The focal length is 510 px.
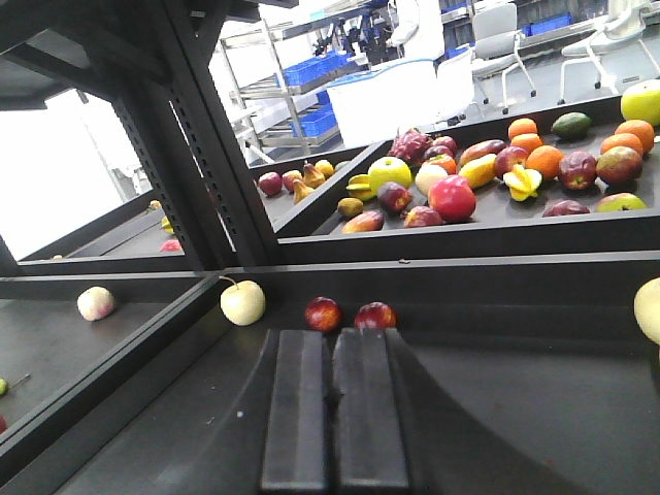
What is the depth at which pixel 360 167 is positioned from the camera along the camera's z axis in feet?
4.927

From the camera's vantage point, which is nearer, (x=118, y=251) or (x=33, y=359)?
(x=33, y=359)

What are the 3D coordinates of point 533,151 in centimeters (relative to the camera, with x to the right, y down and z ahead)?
(44.2, -17.0, 110.8)

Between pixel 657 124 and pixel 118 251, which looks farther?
pixel 118 251

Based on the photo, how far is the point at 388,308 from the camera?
75.9cm

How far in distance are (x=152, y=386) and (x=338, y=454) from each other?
2.722ft

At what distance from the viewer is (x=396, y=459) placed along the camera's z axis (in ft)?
0.244

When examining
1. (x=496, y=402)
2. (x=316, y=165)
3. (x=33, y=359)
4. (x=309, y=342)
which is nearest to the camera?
(x=309, y=342)

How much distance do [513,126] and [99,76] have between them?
1.001m

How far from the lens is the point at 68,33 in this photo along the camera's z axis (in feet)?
2.515

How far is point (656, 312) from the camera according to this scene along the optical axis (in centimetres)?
55.6

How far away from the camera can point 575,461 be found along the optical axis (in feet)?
1.598

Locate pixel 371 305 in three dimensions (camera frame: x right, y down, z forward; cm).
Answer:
(6.4, 11.3, 75.9)

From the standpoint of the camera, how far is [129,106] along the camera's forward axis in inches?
38.58

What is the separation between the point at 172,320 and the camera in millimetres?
918

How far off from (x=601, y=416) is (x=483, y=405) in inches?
4.73

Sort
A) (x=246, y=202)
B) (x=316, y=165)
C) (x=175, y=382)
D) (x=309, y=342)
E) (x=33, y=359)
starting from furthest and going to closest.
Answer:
1. (x=316, y=165)
2. (x=33, y=359)
3. (x=246, y=202)
4. (x=175, y=382)
5. (x=309, y=342)

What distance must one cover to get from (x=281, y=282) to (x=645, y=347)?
1.931 ft

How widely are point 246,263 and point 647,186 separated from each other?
0.769m

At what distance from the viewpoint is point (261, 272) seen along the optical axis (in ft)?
3.233

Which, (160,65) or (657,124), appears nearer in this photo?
(160,65)

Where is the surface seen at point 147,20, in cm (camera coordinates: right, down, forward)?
(-30.3, -35.2, 86.5)

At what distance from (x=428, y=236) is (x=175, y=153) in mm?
533
